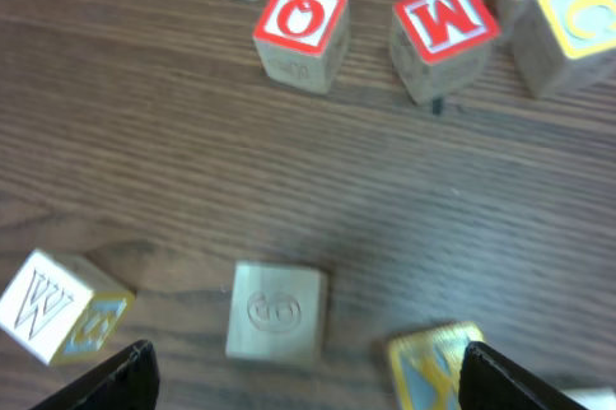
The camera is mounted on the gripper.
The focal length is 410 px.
jaw tips to the small pale wooden cube at (63, 304) forward along the approach axis - 0.046 metres
lateral correction for the small pale wooden cube at (63, 304) - left
